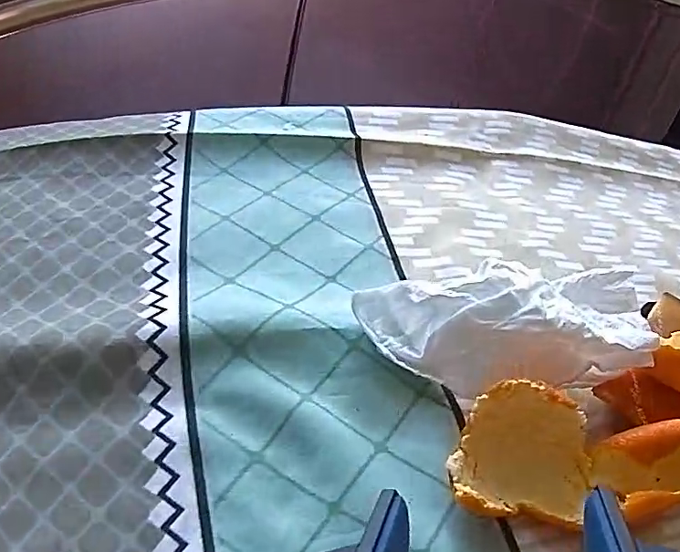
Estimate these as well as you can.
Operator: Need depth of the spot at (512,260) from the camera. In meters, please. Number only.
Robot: 0.238
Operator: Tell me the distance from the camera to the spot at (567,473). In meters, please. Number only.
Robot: 0.147
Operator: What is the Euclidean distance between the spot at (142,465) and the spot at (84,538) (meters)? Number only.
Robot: 0.028
